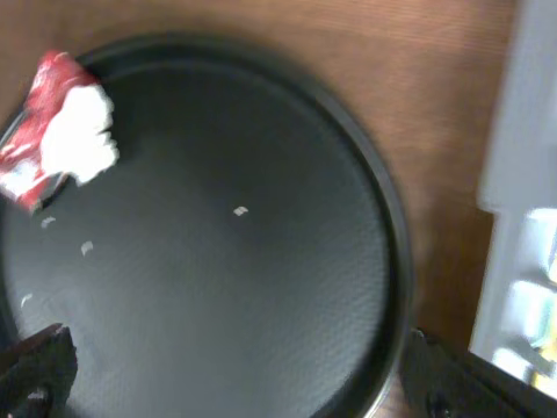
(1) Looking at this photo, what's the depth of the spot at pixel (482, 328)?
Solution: around 0.247 m
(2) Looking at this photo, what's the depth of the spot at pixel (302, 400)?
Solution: around 0.297 m
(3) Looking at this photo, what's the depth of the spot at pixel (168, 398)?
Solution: around 0.307 m
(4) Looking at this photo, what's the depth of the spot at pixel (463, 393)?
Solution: around 0.075 m
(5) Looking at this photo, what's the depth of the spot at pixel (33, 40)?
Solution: around 0.305 m
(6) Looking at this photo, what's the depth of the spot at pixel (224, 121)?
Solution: around 0.290 m
